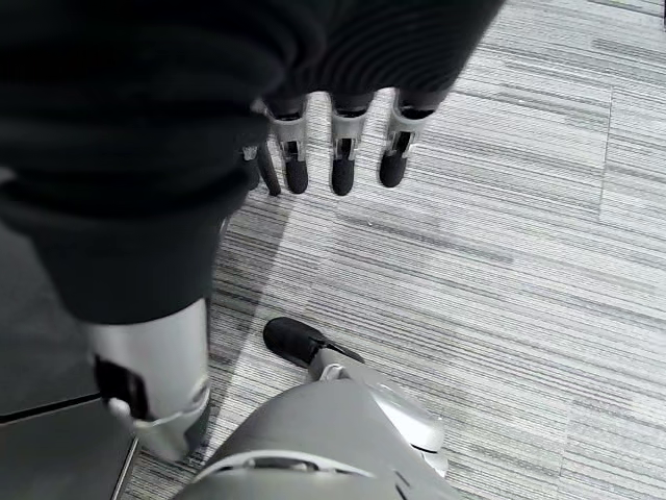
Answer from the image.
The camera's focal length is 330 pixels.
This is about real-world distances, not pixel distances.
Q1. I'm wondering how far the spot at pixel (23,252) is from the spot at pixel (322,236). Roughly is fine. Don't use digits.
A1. Nineteen inches

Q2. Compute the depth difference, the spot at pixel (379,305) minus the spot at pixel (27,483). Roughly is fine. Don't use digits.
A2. Fourteen inches

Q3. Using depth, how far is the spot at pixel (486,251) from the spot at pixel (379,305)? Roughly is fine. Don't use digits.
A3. Eight inches

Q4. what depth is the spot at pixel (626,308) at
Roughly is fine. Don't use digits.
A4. Twenty-one inches

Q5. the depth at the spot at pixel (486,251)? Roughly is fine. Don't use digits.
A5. Twenty-three inches

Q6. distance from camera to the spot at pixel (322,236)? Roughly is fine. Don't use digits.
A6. Twenty-four inches

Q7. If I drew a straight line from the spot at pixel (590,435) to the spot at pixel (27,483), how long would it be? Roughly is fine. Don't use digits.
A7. Twenty-seven inches

